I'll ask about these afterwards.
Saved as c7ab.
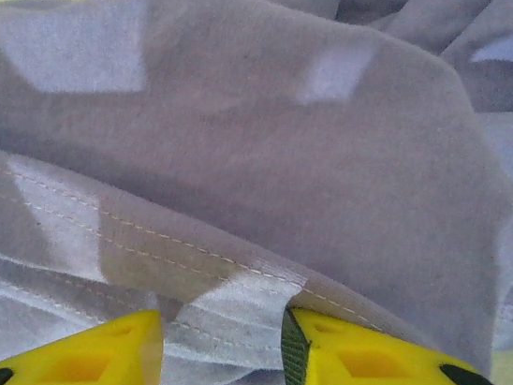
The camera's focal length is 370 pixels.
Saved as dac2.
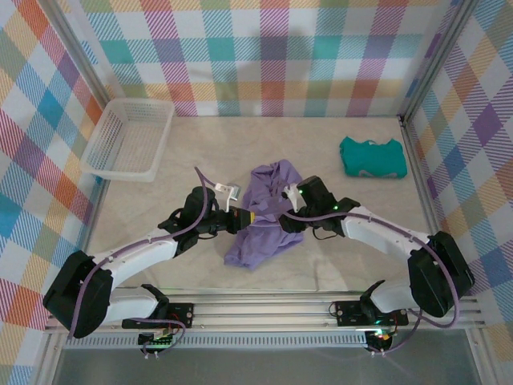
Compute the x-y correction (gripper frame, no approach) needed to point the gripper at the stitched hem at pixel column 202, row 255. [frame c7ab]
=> 0.2 inches to the left; 0.8 inches up.
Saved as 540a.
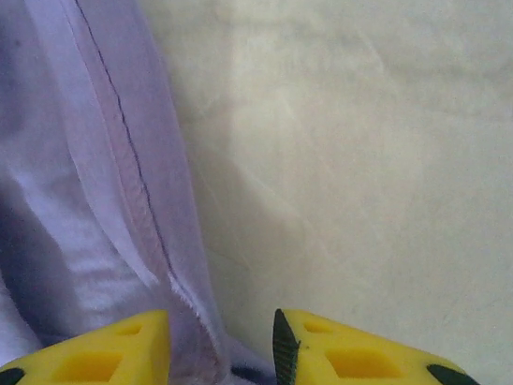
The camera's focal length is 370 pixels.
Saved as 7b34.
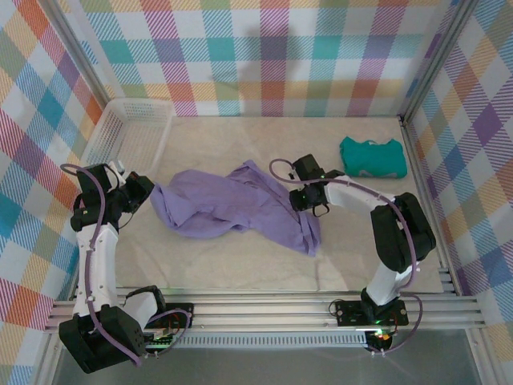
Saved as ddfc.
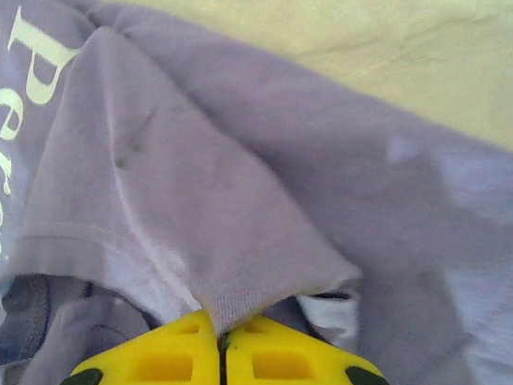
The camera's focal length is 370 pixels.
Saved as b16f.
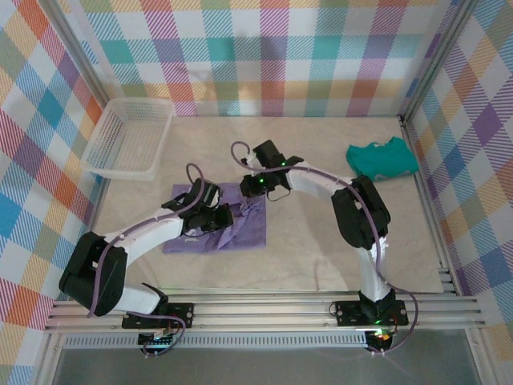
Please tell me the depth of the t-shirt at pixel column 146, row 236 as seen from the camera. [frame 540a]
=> About 4.1 inches.
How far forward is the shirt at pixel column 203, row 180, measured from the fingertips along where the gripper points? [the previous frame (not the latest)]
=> About 1.8 inches.
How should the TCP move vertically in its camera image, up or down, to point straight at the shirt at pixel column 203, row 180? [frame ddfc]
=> Up.
